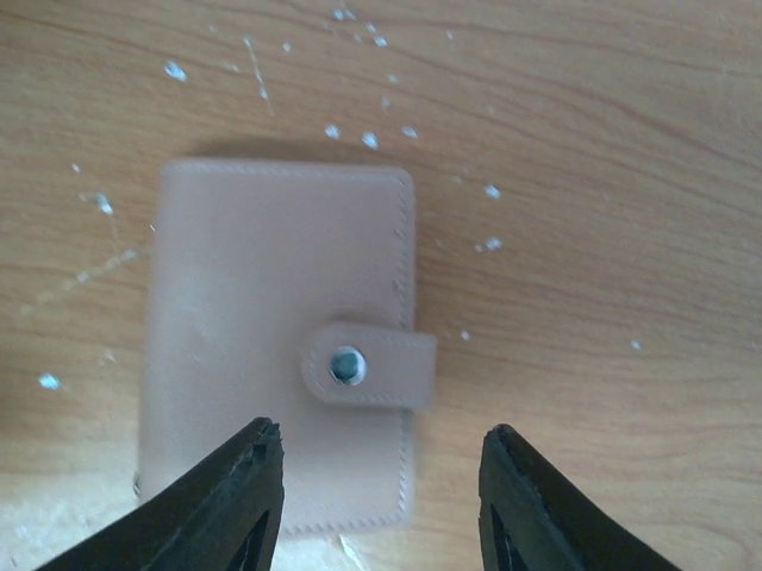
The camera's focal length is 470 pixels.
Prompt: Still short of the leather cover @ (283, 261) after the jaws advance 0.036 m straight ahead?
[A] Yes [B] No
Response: [A]

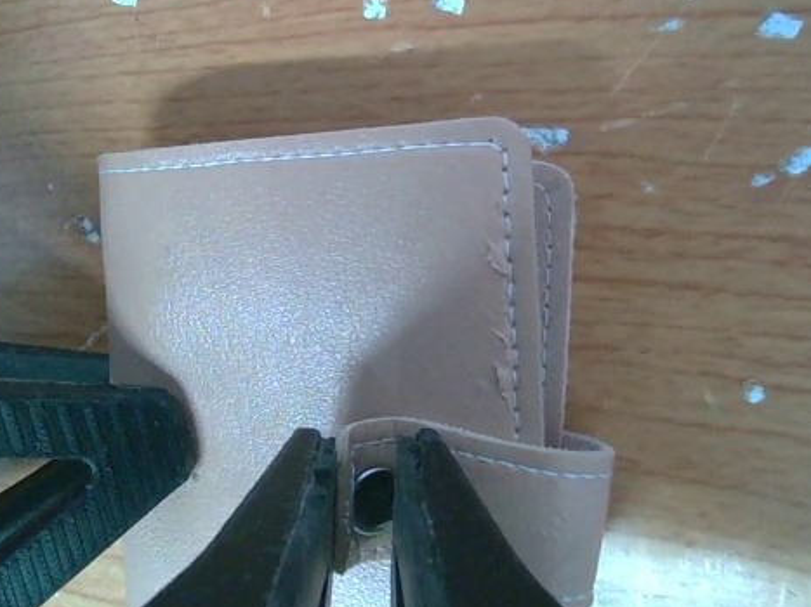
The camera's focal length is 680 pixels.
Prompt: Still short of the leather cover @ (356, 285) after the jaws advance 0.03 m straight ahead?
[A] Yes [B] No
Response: [B]

